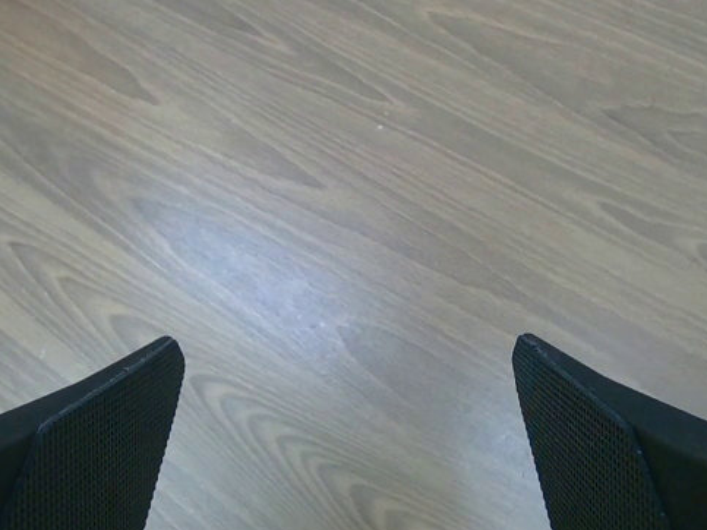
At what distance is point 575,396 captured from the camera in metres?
0.104

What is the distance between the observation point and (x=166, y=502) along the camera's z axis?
1.000 ft

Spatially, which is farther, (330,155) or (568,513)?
(330,155)

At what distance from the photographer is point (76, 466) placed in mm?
97

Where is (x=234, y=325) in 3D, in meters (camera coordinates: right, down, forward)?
(-0.068, 0.035, 0.333)

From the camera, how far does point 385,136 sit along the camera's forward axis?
362 millimetres

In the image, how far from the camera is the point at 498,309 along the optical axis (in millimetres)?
318

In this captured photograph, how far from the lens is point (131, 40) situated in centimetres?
41.3

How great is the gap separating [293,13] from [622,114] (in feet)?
0.756

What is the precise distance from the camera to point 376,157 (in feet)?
1.175

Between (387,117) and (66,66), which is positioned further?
(66,66)

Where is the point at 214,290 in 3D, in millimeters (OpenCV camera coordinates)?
(-82, 15, 342)

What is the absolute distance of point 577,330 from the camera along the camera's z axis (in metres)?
0.309

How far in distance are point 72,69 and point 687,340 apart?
0.432 metres

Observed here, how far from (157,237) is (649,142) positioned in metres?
0.305

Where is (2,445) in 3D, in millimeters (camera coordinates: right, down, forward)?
(-50, 26, 82)

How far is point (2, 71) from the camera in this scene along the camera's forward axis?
0.418m

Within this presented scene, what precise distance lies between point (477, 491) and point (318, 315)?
12.6 centimetres

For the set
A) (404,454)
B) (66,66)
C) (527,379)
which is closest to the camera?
(527,379)

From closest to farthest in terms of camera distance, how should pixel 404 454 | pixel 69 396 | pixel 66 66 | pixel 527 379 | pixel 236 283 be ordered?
1. pixel 69 396
2. pixel 527 379
3. pixel 404 454
4. pixel 236 283
5. pixel 66 66

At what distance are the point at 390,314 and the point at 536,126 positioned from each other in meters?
0.149

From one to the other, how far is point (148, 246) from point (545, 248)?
23.8 cm

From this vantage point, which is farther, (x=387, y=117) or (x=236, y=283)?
(x=387, y=117)
